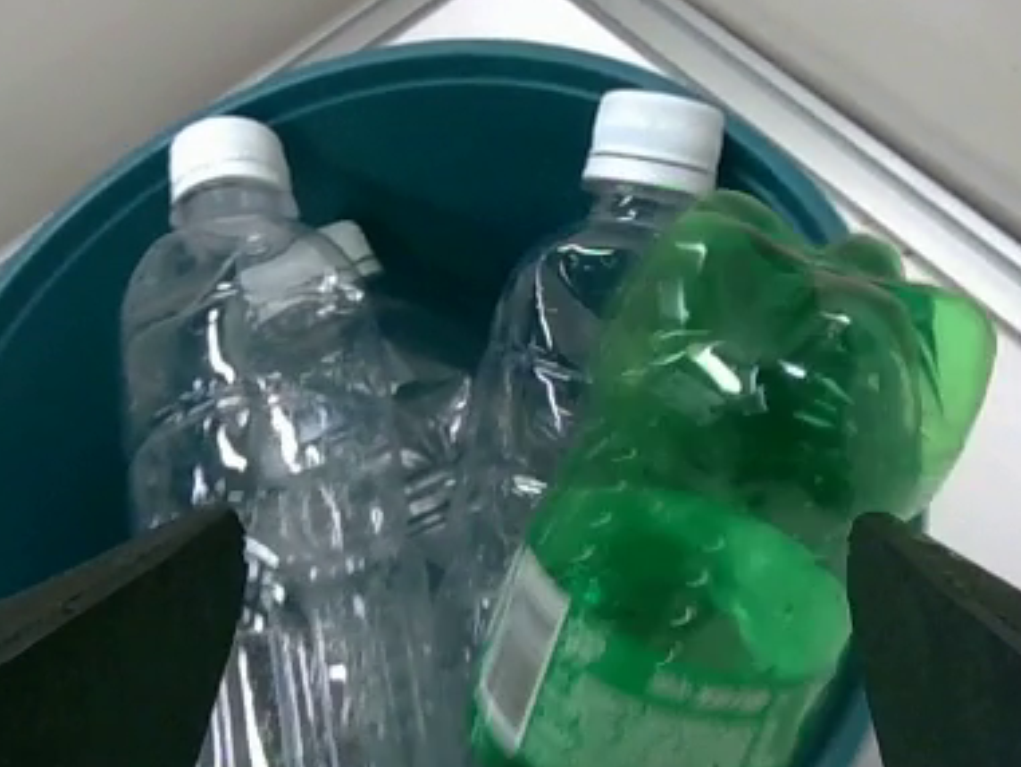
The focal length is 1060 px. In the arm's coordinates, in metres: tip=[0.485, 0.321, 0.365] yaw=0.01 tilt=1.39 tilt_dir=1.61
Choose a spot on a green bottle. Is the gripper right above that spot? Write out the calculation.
Green bottle: at (767, 398)
Going straight down, the gripper lands at: (566, 585)
Gap right in the picture ≈ 0.033 m
Gap up in the picture ≈ 0.023 m
Picture right, in the arm's axes = (cos(yaw), sin(yaw)) = (cos(0.01), sin(0.01)) = (1.000, 0.010)
Picture up, in the arm's axes = (-sin(yaw), cos(yaw)) = (-0.010, 1.000)
Move = gap right × picture right + gap up × picture up = 0.033 × (1.000, 0.010) + 0.023 × (-0.010, 1.000) = (0.033, 0.023) m
Target = tip + move = (0.485, 0.321) + (0.033, 0.023) = (0.518, 0.344) m
Length of the move = √(0.033² + 0.023²) = 0.040 m
Lined up (within 0.02 m)? 0.040 ≥ 0.02, so no
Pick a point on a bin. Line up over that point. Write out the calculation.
Bin: at (446, 143)
Going straight down, the gripper lands at: (566, 585)
Gap right in the picture ≈ -0.048 m
Gap up in the picture ≈ 0.158 m
Picture right, in the arm's axes = (cos(yaw), sin(yaw)) = (cos(0.01), sin(0.01)) = (1.000, 0.010)
Picture up, in the arm's axes = (-sin(yaw), cos(yaw)) = (-0.010, 1.000)
Move = gap right × picture right + gap up × picture up = -0.048 × (1.000, 0.010) + 0.158 × (-0.010, 1.000) = (-0.050, 0.158) m
Target = tip + move = (0.485, 0.321) + (-0.050, 0.158) = (0.435, 0.479) m
Length of the move = √((-0.050)² + 0.158²) = 0.166 m
Lined up before the move (within 0.02 m)? 0.166 ≥ 0.02, so no
